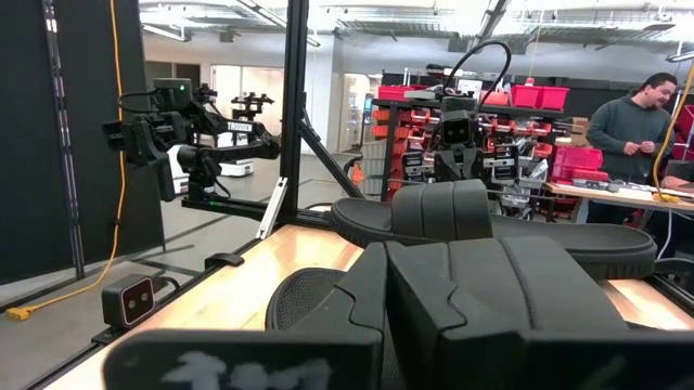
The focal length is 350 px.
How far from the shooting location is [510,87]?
190.5 centimetres

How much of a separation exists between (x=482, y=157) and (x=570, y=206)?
72.38 inches

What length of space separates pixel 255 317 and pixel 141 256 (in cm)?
200.6

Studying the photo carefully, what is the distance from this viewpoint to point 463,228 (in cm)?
27.0

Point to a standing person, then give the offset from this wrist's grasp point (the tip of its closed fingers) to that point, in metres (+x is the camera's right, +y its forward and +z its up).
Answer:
(640, 119), offset (1.722, 1.947, 0.471)

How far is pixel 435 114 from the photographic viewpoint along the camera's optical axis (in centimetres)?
208.7

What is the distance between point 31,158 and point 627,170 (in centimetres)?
314.3

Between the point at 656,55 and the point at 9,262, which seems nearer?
the point at 9,262

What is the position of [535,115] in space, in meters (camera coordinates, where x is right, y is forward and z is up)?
(0.969, 1.807, 0.418)

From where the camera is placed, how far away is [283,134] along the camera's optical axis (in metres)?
0.728

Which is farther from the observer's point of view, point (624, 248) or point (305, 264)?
point (305, 264)

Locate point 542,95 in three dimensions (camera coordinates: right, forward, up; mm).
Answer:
(1005, 1799, 517)

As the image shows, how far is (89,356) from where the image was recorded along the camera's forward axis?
343mm

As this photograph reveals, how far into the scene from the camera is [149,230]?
2091 millimetres

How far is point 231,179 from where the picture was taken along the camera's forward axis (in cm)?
354.0

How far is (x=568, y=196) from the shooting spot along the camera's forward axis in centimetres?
180.5

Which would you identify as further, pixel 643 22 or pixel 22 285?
pixel 643 22

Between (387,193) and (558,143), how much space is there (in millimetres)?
1048
